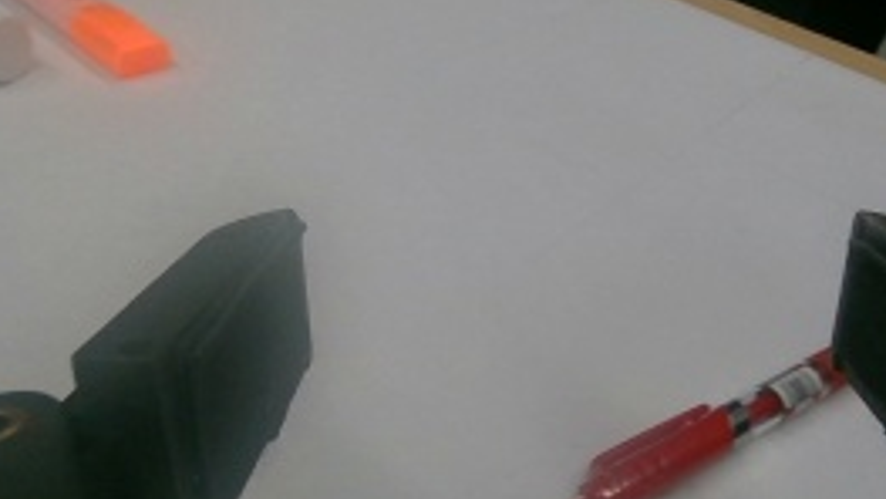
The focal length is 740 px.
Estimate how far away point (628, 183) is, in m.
0.290
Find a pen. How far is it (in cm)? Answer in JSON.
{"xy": [638, 470], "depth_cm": 17.3}
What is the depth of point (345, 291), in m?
0.220
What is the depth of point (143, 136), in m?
0.267
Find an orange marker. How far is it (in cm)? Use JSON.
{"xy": [116, 38], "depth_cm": 29.5}
